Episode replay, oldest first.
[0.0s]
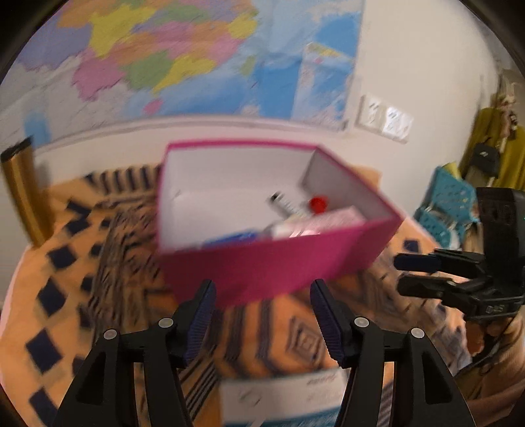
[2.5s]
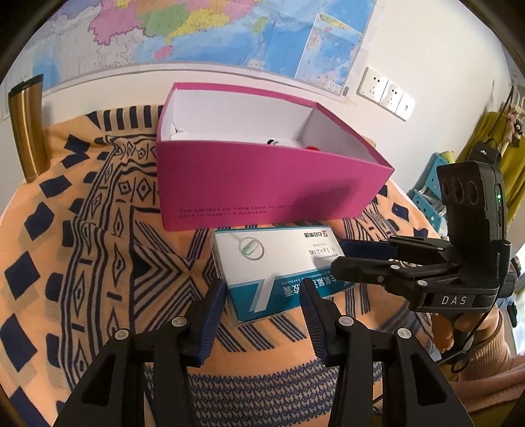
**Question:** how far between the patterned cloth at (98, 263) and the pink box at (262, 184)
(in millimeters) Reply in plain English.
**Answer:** 184 mm or so.

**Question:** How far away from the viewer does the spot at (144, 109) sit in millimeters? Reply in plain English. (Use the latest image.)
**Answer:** 283 mm, roughly.

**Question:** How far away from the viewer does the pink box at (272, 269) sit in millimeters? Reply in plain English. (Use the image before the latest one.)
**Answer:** It's about 183 mm away.

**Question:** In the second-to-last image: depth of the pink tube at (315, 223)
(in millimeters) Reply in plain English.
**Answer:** The camera is 264 mm from the pink tube at (315, 223).

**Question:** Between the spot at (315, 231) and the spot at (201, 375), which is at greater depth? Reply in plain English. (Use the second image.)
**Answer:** Farther: the spot at (315, 231)

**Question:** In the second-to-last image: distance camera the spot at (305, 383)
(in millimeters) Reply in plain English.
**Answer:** Estimated at 140 mm.

